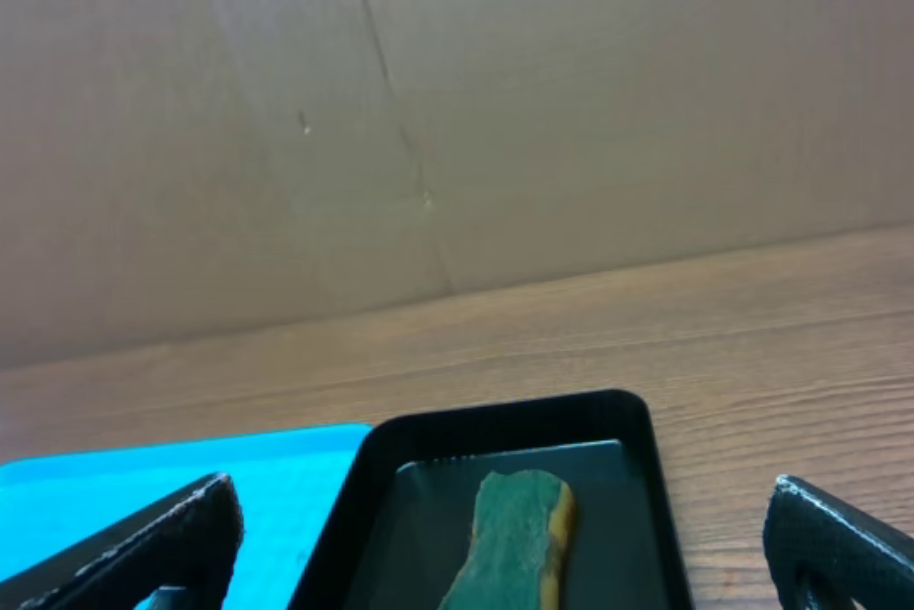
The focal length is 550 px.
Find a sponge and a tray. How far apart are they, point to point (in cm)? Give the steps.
Sponge: at (525, 502), depth ≈ 29.8 cm
Tray: at (390, 553), depth ≈ 32.3 cm
Gap across the image ≈ 8.8 cm
Depth gap = 32.3 - 29.8 = 2.5 cm
Distance = √(gap across the image² + depth gap²) = √(8.8² + 2.5²) = 9.1 cm
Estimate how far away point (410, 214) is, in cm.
61.9
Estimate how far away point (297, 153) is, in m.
0.594
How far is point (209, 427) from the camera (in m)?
0.510
